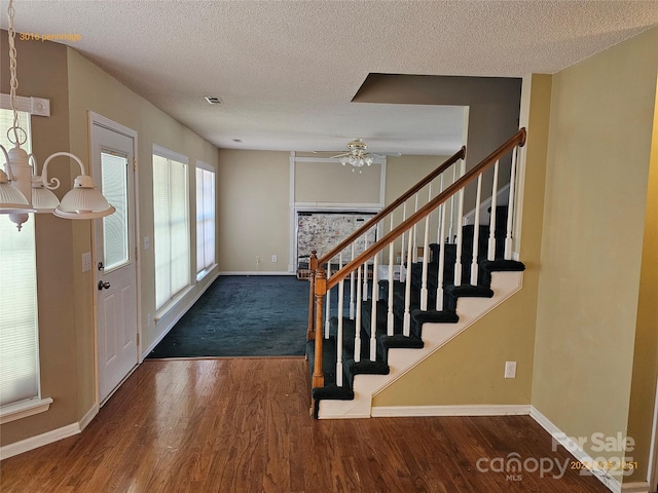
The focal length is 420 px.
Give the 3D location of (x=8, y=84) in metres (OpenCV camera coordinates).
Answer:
(-1.71, -0.86, 2.26)

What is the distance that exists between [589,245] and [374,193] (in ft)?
18.5

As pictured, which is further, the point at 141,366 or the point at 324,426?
the point at 141,366

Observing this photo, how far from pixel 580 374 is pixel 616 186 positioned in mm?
1101

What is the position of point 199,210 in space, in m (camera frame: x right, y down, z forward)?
(-1.90, -0.54, 6.25)

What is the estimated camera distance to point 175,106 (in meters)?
3.95

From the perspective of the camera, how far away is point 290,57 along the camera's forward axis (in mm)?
2529

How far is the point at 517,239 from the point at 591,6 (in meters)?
1.45

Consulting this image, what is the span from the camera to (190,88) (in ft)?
10.8

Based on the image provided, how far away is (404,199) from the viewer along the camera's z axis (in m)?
3.88

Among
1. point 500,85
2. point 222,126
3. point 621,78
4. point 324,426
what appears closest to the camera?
point 621,78

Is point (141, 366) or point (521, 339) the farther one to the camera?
point (141, 366)

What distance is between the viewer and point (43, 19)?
2055 mm

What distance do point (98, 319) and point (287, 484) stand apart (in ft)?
5.44

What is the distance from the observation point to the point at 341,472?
231 cm

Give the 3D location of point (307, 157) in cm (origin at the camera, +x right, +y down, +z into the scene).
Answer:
(-38, -162, 773)

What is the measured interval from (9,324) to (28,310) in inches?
4.2

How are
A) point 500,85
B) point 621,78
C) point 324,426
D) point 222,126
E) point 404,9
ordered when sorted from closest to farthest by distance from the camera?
point 404,9, point 621,78, point 324,426, point 500,85, point 222,126

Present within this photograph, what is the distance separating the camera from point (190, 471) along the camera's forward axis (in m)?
2.29

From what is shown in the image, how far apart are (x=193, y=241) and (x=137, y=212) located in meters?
2.31

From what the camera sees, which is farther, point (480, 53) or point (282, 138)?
point (282, 138)

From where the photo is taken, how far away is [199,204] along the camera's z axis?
6.24 meters

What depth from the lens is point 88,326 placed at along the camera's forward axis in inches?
108
